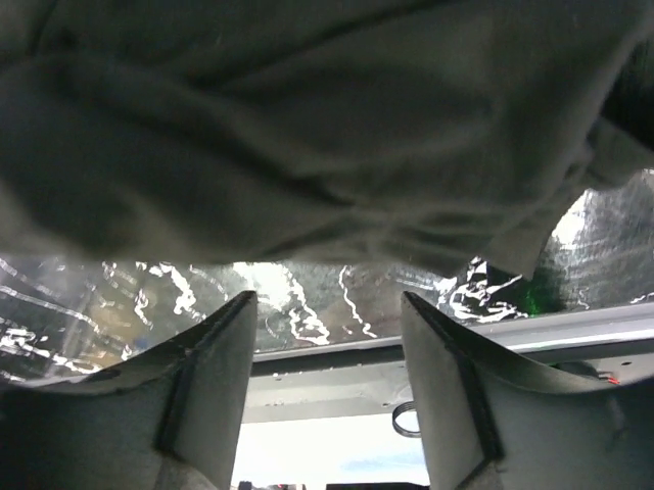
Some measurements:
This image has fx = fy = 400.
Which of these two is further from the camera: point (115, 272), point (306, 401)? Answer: point (306, 401)
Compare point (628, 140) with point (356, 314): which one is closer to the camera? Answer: point (628, 140)
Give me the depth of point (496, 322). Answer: ~10.0 inches
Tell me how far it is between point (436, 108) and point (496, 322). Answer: ~7.6 inches
